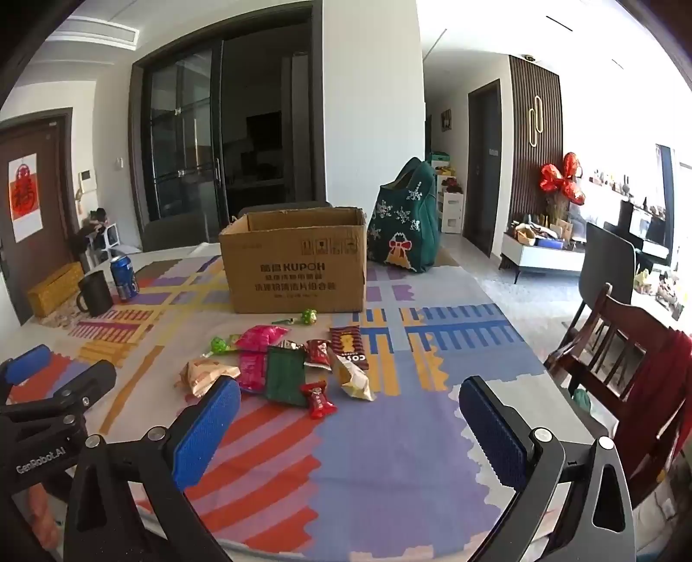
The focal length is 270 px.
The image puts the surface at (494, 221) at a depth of 2.77 m.
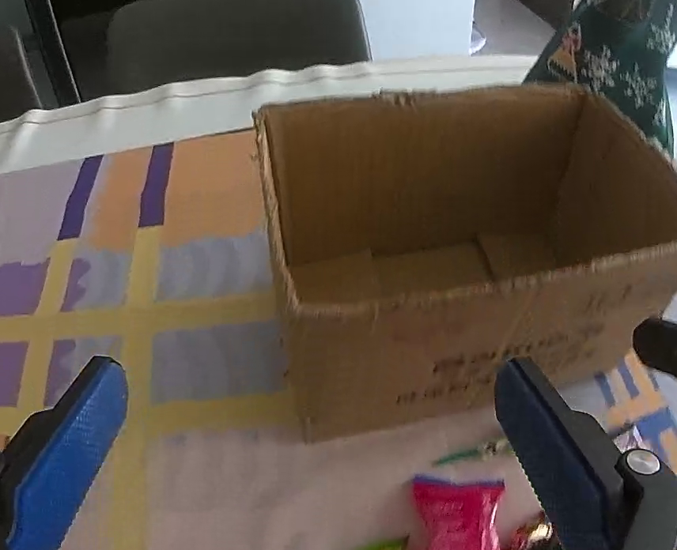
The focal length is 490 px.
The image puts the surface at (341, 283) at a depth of 0.37 m.
